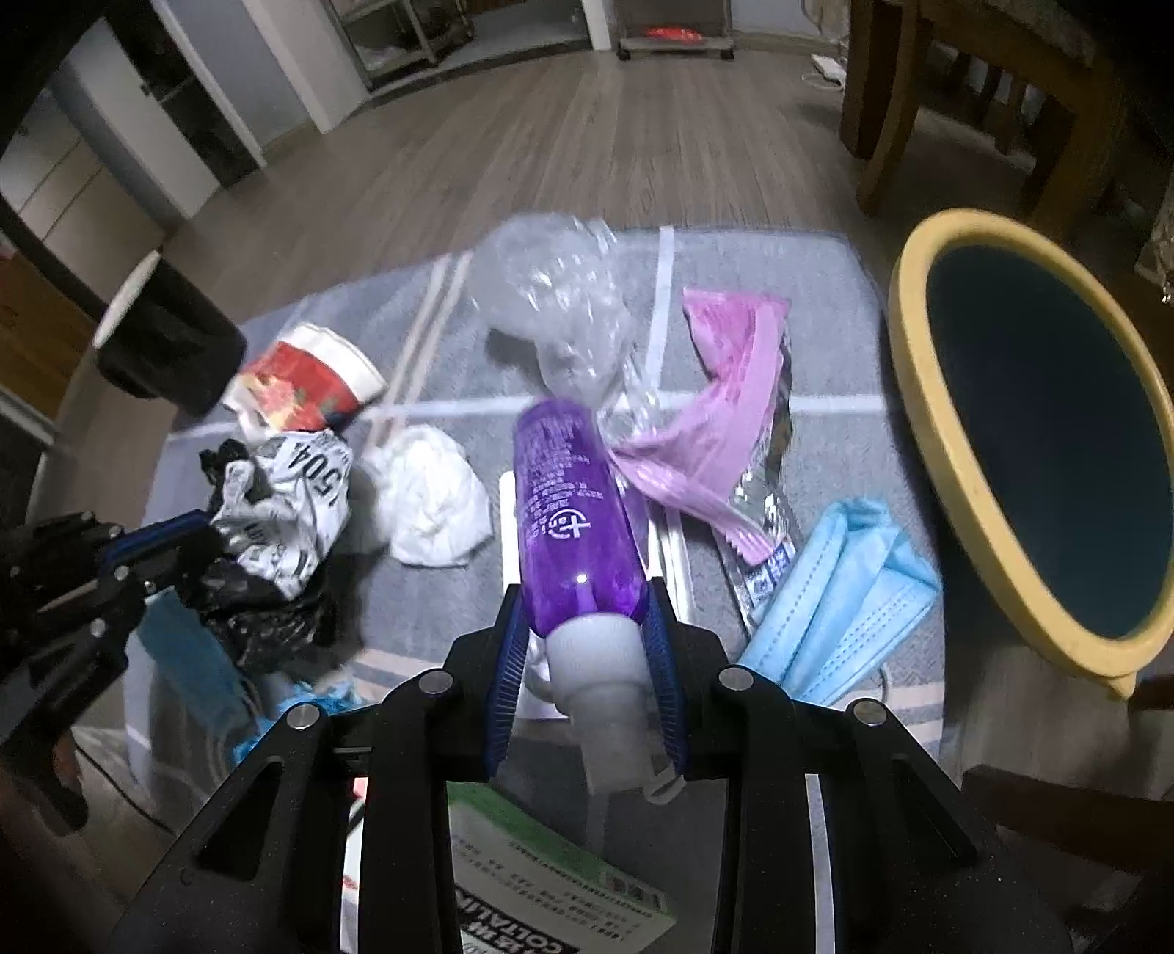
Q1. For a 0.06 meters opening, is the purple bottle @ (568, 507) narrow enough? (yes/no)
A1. yes

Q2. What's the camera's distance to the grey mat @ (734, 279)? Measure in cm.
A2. 19.8 centimeters

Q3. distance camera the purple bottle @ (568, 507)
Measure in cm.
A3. 11.8 centimeters

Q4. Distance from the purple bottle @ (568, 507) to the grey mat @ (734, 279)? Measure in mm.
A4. 154 millimeters

